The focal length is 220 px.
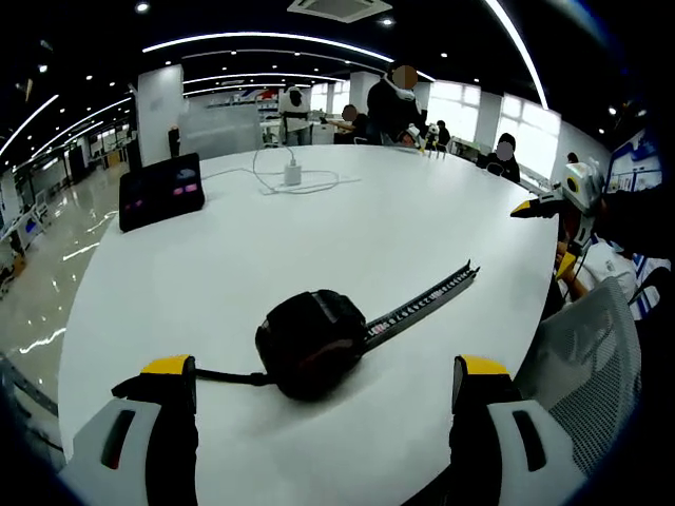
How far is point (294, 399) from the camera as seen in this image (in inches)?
6.53

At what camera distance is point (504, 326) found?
232mm

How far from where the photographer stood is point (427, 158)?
3.945 ft

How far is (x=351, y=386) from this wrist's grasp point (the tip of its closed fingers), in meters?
0.090

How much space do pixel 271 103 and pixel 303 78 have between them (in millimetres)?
1403

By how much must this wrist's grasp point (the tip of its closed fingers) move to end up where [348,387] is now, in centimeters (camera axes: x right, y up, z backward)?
(1.2, -6.2, -6.4)

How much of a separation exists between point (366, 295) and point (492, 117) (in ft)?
19.738

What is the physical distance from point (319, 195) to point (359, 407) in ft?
1.515

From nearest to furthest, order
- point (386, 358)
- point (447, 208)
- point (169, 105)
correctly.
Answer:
point (386, 358), point (447, 208), point (169, 105)

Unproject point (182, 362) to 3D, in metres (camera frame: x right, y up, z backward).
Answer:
(-0.068, -0.049, -0.077)

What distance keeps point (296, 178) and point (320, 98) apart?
22.701ft

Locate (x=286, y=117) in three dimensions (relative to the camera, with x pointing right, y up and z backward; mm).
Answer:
(-536, 1623, -2213)

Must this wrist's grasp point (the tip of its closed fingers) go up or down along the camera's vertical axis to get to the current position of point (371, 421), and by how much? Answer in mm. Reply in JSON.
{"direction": "down", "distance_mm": 85}

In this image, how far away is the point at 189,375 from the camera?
0.073 metres

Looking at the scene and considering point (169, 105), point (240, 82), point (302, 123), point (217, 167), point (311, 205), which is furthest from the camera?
point (240, 82)

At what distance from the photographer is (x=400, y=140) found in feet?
4.193

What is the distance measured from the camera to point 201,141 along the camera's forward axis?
2.879 ft

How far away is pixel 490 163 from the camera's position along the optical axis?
50.01 inches

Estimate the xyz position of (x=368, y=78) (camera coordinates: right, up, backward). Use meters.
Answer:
(1.047, 5.090, -4.832)

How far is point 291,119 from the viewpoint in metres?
2.241

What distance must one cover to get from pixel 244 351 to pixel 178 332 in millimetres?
87

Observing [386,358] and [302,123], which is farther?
[302,123]

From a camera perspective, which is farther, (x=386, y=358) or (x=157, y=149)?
(x=157, y=149)

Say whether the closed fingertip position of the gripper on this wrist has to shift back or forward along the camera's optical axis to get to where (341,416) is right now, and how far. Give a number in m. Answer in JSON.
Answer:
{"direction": "forward", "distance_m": 0.040}

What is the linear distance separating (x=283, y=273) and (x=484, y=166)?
182.5 centimetres

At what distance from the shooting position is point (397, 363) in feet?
0.659
